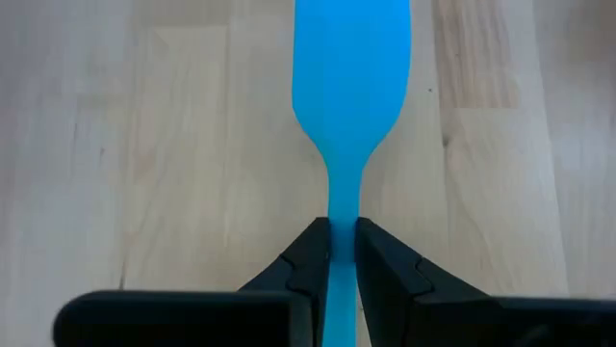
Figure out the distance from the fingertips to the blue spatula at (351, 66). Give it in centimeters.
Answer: The blue spatula at (351, 66) is 5.7 cm away.
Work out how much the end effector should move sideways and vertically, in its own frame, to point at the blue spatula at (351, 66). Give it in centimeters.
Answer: It's 0.4 cm to the right and 5.4 cm up in the gripper's frame.
